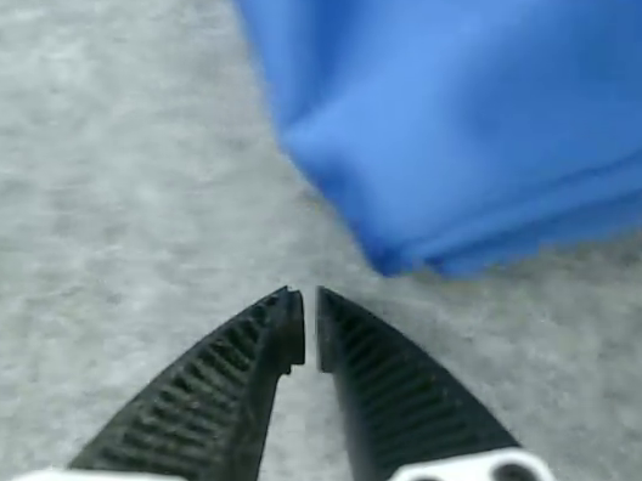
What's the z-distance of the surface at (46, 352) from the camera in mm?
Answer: 140 millimetres
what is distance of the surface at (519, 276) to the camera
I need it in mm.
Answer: 133 millimetres
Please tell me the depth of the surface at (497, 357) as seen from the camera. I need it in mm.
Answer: 137 millimetres
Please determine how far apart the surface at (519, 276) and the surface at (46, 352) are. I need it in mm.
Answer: 117 millimetres
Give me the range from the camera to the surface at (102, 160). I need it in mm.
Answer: 130 millimetres
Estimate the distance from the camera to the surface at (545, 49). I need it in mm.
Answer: 93 millimetres
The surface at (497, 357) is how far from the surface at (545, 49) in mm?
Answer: 76 millimetres
